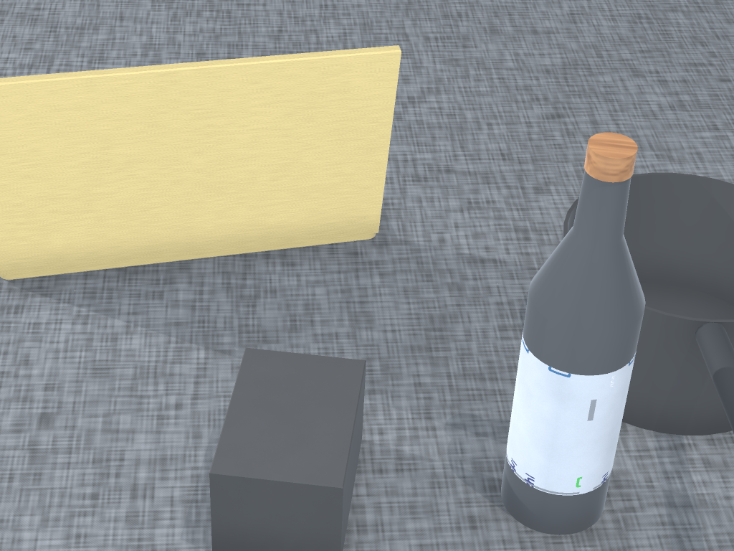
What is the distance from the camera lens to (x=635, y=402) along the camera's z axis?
3.531 feet

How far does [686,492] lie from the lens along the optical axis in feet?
3.394

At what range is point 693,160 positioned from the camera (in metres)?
1.408

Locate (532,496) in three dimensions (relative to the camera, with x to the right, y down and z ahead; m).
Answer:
(0.116, 0.155, 0.982)

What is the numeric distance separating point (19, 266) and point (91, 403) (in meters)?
0.174

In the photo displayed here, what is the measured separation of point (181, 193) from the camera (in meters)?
1.177

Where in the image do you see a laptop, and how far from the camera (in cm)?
[193,159], 115.2 cm

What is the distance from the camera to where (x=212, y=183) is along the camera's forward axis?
1.177 meters

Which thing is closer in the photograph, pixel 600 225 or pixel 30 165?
pixel 600 225

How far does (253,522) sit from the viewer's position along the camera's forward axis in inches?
37.19

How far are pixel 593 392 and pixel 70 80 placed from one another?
46.1cm

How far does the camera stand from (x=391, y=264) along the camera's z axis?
124.6cm

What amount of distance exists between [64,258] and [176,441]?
232mm

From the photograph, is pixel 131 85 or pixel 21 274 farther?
pixel 21 274

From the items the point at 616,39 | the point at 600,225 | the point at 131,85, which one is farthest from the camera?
the point at 616,39

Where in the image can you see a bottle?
(576,356)

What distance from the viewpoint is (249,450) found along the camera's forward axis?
93.9cm

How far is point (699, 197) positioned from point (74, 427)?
0.547 metres

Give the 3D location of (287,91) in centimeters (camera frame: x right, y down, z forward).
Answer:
(-6.4, -14.8, 112.2)
